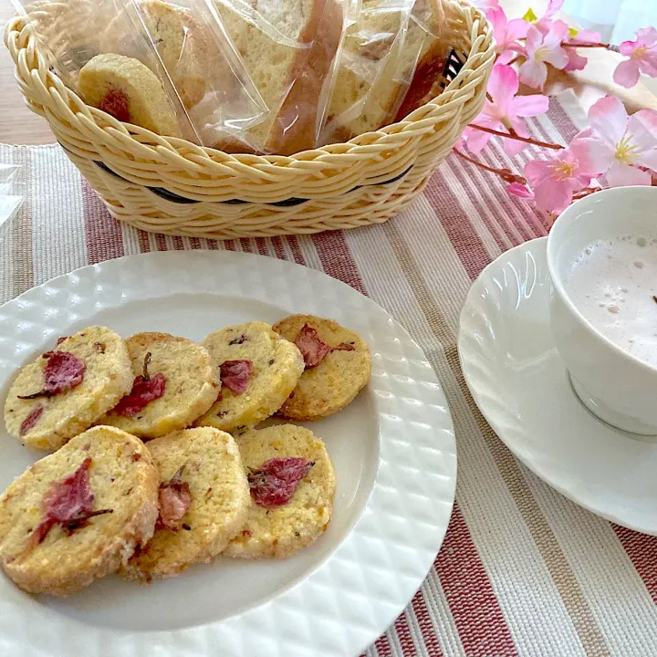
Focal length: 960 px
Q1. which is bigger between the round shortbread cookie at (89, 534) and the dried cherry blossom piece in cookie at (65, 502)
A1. round shortbread cookie

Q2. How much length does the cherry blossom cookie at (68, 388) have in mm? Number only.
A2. 45

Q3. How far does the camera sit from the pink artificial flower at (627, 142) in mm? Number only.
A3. 359

